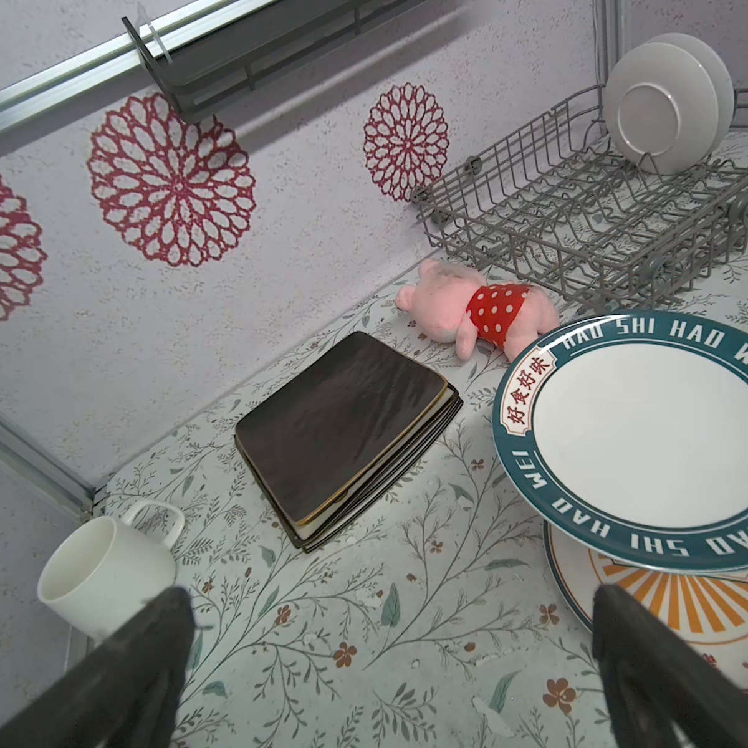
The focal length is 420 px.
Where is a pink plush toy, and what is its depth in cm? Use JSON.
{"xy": [460, 310], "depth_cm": 51.4}
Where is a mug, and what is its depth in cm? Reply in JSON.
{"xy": [106, 572], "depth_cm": 38.8}
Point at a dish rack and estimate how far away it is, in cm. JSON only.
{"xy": [547, 209], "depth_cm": 72.3}
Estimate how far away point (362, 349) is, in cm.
53.9
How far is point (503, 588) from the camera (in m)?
0.331
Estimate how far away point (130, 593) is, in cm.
40.9
